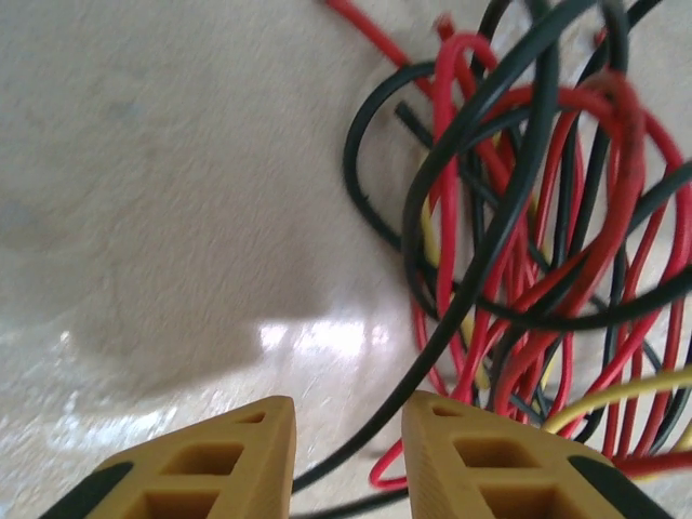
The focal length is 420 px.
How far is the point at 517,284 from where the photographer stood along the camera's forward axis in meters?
0.112

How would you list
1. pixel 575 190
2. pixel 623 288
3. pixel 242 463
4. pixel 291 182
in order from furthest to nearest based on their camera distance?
1. pixel 623 288
2. pixel 575 190
3. pixel 291 182
4. pixel 242 463

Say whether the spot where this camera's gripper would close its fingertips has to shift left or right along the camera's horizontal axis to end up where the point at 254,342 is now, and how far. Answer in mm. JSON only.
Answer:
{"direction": "left", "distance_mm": 22}

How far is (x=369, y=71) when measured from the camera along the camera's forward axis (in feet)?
0.302

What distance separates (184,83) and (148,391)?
2.71 inches

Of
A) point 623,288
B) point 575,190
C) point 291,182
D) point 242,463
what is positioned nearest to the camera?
point 242,463

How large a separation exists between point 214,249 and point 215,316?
16mm

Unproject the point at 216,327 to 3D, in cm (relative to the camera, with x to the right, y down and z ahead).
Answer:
(-2.9, 1.7, 9.9)

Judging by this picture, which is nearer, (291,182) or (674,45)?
(291,182)

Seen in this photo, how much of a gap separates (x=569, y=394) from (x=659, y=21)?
12.8 centimetres

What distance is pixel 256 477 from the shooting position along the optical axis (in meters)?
0.061

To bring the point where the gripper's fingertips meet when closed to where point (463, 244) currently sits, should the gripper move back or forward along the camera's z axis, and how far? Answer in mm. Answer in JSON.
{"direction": "forward", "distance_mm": 25}

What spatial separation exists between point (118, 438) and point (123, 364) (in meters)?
0.020

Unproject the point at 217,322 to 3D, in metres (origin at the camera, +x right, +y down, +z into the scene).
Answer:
(-0.029, 0.015, 0.099)

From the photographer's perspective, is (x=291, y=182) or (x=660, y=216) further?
(x=660, y=216)

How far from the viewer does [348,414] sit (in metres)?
0.124

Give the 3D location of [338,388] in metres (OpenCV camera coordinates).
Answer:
(-0.001, 0.037, 0.119)

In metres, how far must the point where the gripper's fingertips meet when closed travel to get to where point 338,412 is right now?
0.031

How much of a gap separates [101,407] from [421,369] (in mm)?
72

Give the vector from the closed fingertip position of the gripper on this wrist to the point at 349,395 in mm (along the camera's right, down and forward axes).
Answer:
(2, 6, 28)

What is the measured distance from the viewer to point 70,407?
9.2 cm

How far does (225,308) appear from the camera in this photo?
0.098 metres

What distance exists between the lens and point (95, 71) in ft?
0.243

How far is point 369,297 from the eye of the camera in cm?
11.2

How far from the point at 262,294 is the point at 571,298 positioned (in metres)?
0.066

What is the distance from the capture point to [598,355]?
16.3 centimetres
